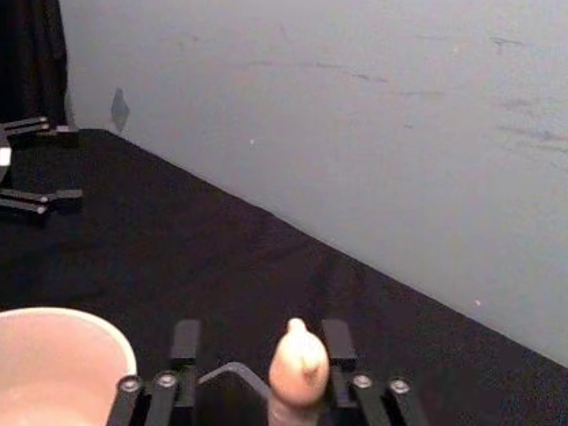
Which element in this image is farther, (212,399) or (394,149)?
(394,149)

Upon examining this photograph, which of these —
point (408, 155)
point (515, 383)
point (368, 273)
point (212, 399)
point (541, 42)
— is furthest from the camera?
point (368, 273)

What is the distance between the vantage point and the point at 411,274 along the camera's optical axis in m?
0.498

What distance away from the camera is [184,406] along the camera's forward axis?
130 mm

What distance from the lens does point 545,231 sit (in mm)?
397

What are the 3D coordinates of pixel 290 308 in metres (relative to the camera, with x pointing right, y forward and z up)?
(0.004, 0.452, -0.079)

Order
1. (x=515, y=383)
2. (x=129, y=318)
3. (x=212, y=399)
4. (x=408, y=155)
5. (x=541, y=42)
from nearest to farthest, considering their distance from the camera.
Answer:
(x=212, y=399), (x=541, y=42), (x=515, y=383), (x=129, y=318), (x=408, y=155)

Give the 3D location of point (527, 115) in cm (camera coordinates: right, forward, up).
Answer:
(16.8, 38.0, 6.8)

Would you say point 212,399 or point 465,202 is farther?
point 465,202

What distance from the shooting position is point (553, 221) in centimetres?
39.0

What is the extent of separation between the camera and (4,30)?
91.4cm

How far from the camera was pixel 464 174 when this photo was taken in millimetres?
429

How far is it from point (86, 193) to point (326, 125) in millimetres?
324

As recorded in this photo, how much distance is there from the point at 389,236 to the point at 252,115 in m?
0.210

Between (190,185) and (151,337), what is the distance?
304 millimetres

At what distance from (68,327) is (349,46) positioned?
327 millimetres

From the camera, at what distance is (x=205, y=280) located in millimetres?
485

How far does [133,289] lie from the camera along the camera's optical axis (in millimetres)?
468

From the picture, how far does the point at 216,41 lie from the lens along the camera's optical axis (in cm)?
61.1

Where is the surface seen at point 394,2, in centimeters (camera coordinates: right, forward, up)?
(8.9, 42.7, 17.0)

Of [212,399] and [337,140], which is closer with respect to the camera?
[212,399]

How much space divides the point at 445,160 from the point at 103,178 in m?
0.453

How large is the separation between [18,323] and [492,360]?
0.324 m
